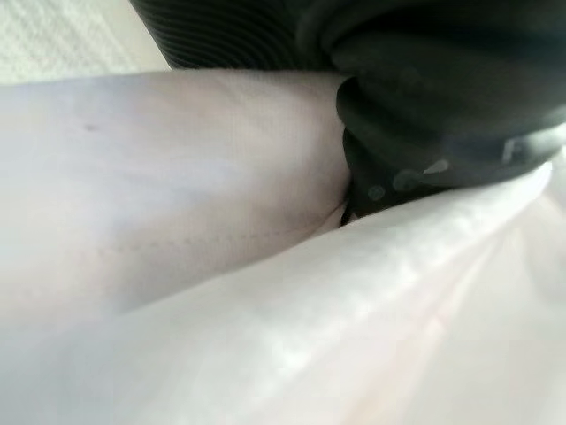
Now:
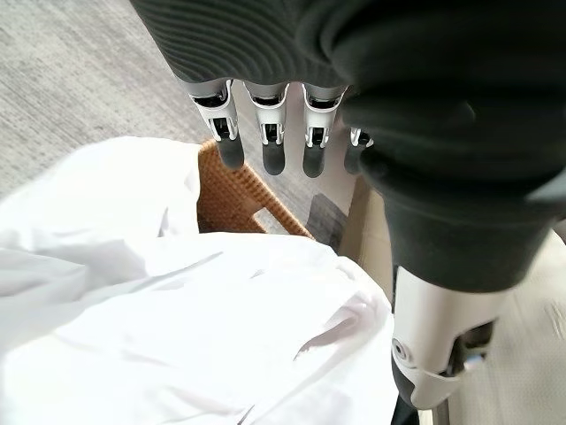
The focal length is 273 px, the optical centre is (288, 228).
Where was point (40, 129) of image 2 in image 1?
out of view
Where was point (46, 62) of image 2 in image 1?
out of view
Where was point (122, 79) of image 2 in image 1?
[52, 55]
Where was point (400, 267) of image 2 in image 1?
moved
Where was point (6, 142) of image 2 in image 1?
out of view
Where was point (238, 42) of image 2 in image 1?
on the gripper
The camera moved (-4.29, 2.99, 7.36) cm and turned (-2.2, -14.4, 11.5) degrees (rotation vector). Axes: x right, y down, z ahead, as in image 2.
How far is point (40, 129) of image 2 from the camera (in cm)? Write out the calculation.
In image 1: out of view, so can't triangulate
Estimated depth: about 43.2 cm
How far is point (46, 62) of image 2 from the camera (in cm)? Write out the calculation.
In image 1: out of view, so can't triangulate
Estimated depth: about 50.3 cm
